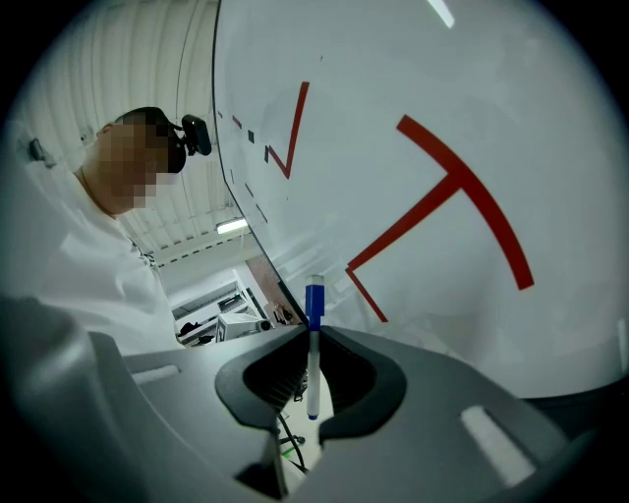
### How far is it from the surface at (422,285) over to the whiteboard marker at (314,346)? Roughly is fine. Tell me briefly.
0.10 metres or so.

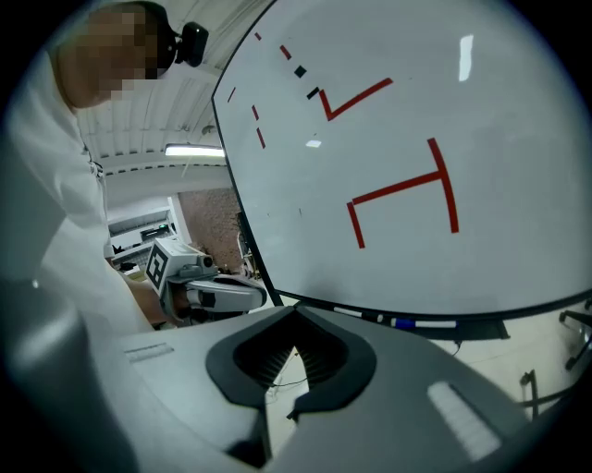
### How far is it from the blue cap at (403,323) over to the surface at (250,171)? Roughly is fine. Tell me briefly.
0.50 metres or so.

